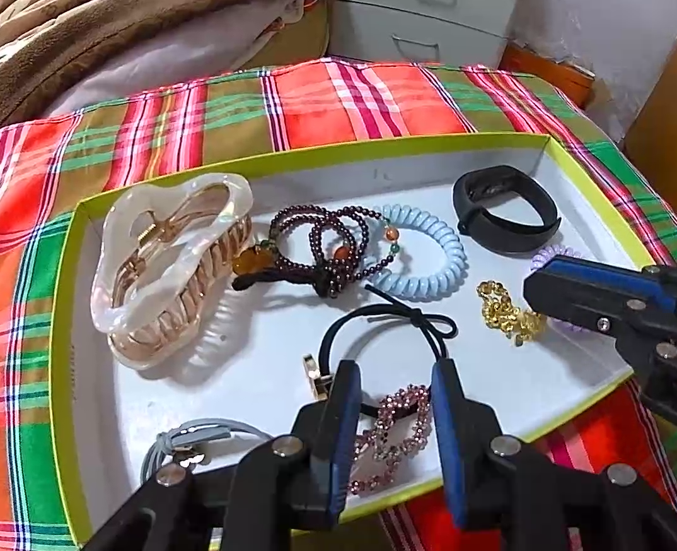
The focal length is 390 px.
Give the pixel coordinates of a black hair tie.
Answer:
(394,330)

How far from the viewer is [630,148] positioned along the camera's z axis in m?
1.044

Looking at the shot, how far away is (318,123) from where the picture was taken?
23.5cm

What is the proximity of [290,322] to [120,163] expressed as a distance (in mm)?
164

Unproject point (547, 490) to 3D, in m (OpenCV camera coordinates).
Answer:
(0.039, 0.042, 0.058)

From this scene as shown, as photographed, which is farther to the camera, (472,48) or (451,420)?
(472,48)

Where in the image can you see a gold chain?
[507, 314]

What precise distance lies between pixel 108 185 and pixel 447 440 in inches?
9.05

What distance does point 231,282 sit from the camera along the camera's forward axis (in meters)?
0.155

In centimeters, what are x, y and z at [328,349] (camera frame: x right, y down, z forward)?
(-0.4, 2.8, 14.7)

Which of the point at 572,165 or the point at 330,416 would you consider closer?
the point at 330,416

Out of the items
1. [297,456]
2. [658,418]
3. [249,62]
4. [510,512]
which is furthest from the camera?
[249,62]

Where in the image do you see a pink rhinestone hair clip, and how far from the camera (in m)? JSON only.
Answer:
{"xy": [394, 428], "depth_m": 0.140}

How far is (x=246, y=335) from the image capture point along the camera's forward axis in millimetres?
158

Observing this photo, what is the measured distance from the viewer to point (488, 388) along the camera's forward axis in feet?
0.495

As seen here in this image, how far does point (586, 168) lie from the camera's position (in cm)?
24.9

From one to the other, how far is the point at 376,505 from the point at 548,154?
0.228 metres

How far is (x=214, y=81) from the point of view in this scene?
0.270m

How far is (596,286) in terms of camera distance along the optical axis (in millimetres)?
117
